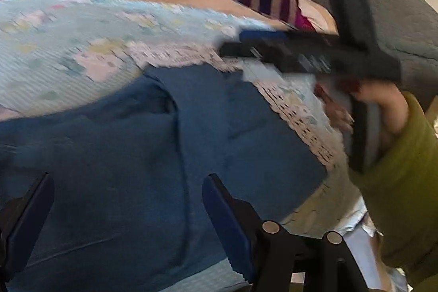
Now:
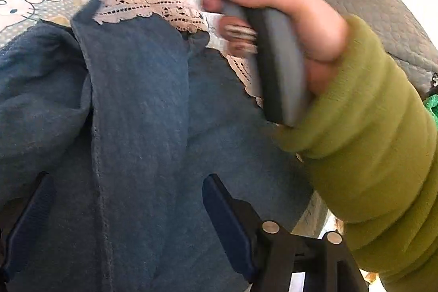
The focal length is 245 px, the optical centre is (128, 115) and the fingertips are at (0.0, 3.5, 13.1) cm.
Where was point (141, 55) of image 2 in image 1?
[198, 91]
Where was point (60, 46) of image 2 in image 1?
[155, 89]
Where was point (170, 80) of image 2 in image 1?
[218, 105]
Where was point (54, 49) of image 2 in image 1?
[152, 91]
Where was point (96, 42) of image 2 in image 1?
[173, 85]
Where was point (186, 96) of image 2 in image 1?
[227, 115]
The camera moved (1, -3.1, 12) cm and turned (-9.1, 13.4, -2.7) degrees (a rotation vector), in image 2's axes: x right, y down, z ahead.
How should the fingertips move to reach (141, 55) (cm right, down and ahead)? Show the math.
In image 1: (198, 91)
Lens distortion: small
With the camera's turn undone = (198, 91) rotated by (9.1, -13.4, 2.7) degrees = (142, 54)
Parallax in x = 142 - 141 = 1 px, too small to triangulate
Estimated depth ≈ 17.8 cm
Right of the camera = (x - centre x) · depth / focal length = (141 - 128) · 17.8 / 245 = 0.9 cm
Down from the camera = (y - centre y) · depth / focal length = (55 - 115) · 17.8 / 245 = -4.4 cm
Offset = (right, down, depth) - fingertips = (0.9, -4.4, 17.8) - (0.0, 3.5, 13.1) = (0.9, -7.9, 4.7) cm
Between the fingers? no
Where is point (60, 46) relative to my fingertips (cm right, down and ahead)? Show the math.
In image 1: (155, 89)
Lens distortion: too large to triangulate
Estimated depth ≈ 15.9 cm
Right of the camera ≈ -4.7 cm
Down from the camera ≈ -4.7 cm
Offset = (right, down, depth) - fingertips = (-4.7, -4.7, 15.9) - (0.0, 3.5, 13.1) = (-4.7, -8.2, 2.8) cm
Between the fingers? no
